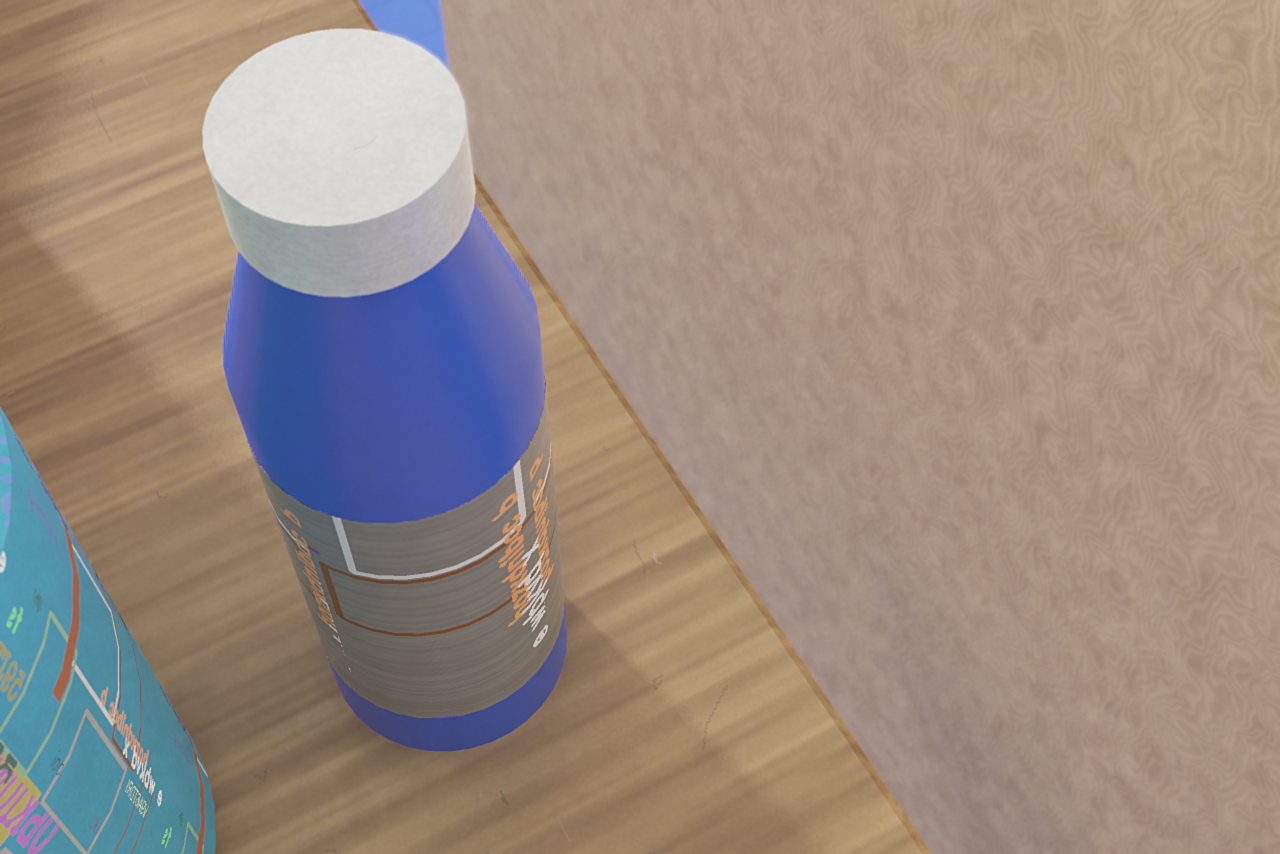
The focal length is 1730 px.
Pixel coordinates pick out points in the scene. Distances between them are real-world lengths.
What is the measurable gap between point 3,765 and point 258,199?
73 millimetres

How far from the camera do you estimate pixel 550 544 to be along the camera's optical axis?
27.1 centimetres

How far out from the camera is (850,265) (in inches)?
31.51

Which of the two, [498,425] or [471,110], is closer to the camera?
[498,425]

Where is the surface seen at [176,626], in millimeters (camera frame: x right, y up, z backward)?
(-84, -36, -316)

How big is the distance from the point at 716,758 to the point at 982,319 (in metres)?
0.437

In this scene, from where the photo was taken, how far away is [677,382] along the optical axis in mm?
1117

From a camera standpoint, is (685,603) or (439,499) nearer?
(439,499)

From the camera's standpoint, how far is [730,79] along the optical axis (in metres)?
0.832

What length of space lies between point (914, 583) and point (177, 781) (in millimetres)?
670

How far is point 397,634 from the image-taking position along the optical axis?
26.3 cm

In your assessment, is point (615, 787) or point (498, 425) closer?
point (498, 425)

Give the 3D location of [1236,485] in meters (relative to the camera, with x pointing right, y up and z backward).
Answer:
(0.204, -0.020, -0.594)

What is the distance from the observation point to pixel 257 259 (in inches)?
7.89

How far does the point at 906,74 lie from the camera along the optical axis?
677mm

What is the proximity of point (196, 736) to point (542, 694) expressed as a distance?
0.061 m

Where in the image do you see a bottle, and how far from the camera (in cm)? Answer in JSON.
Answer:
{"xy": [390, 385], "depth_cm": 21.3}

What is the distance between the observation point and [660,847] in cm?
29.3
